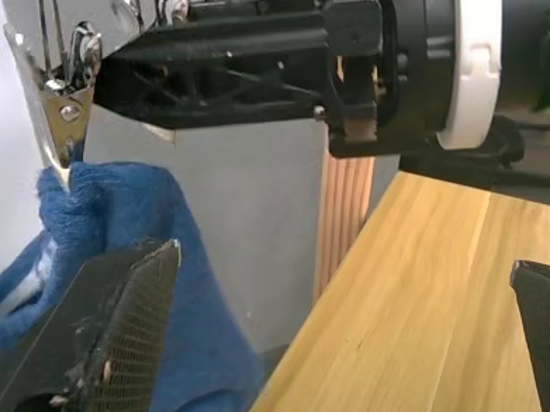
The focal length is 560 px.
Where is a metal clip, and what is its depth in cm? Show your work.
Pixel: (64, 85)
Endpoints: (30, 75), (102, 52)
Apparent size = sqrt((102 - 30)^2 + (75 - 52)^2) = 76 px
Actual size: about 2.0 cm
Distance = focal length * actual size / apparent size = 560 * 2.0 / 76 = 14.7 cm
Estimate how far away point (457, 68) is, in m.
0.139
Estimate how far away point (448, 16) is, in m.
0.136
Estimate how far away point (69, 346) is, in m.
0.066
